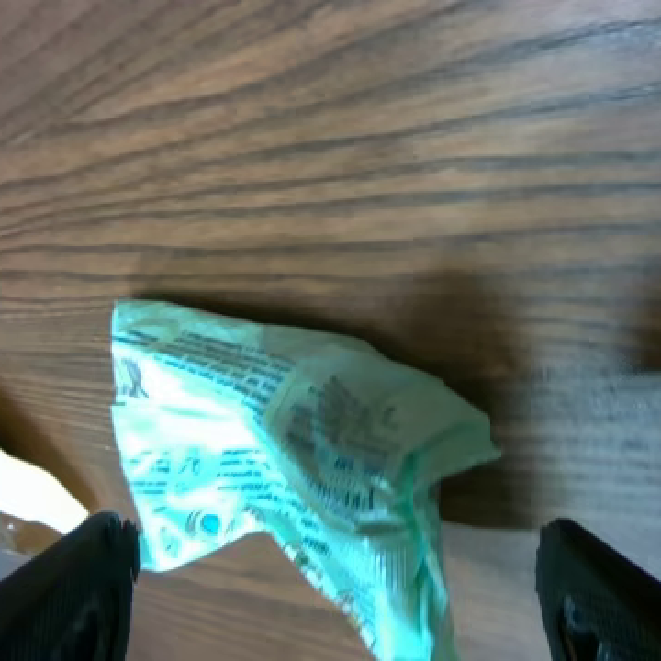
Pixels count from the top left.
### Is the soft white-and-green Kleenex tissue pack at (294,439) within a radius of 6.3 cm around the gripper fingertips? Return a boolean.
true

